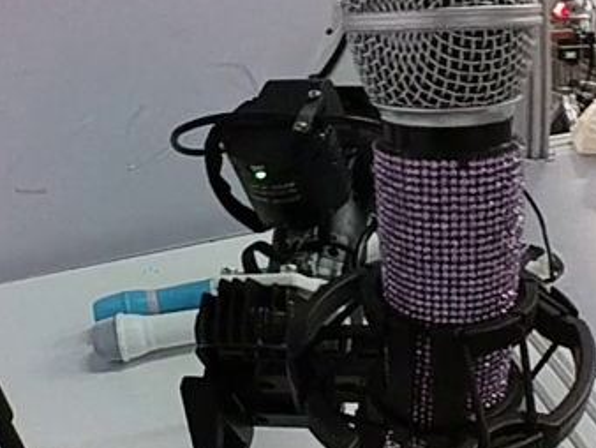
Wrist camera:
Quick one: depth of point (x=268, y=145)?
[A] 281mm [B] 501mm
A
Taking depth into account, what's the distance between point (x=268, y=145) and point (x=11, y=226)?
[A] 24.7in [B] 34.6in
A
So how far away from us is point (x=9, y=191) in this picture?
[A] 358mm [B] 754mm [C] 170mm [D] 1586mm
B
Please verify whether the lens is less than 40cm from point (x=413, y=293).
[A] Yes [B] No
A
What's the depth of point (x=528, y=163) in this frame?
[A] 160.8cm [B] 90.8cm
B
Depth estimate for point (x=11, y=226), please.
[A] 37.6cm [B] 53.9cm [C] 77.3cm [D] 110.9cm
C
